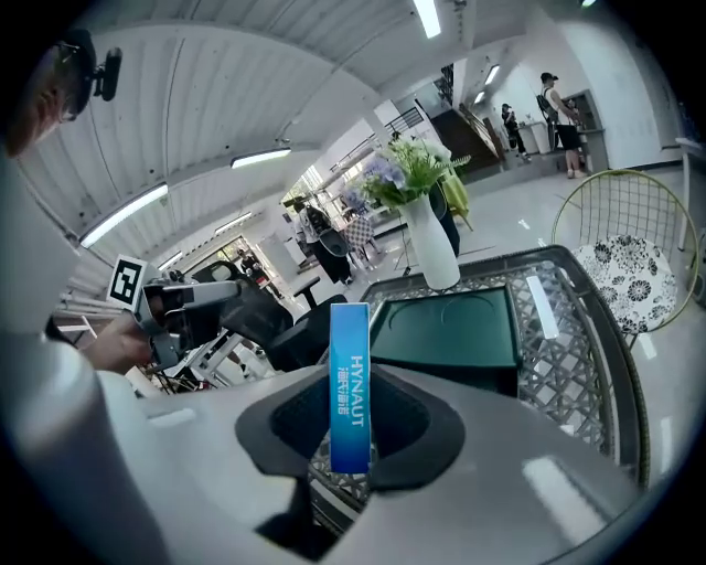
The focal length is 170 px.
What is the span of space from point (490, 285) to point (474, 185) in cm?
374.9

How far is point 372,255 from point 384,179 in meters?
2.973

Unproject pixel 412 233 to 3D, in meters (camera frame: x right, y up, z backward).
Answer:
(0.138, 0.112, -0.368)

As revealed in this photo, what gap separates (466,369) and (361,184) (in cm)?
34.5

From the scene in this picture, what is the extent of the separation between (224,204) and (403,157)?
4.571 metres

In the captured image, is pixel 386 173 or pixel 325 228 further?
pixel 325 228

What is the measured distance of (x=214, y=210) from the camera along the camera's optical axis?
9.935 feet

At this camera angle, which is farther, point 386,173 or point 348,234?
point 348,234

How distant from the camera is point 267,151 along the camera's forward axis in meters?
2.095

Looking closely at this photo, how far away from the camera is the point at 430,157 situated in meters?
0.265

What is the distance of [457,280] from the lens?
385mm

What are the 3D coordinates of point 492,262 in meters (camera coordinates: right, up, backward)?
(0.373, 0.051, -0.367)

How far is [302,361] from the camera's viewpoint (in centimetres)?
80.8

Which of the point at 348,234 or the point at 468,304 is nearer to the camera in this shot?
the point at 468,304

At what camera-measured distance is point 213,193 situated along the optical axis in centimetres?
247.9

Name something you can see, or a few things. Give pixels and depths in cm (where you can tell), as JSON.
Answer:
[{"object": "blue box", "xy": [350, 331]}, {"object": "teal box", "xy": [448, 327], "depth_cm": 23.7}]

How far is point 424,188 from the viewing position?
29.1cm

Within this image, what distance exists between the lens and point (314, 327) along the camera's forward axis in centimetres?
102.1
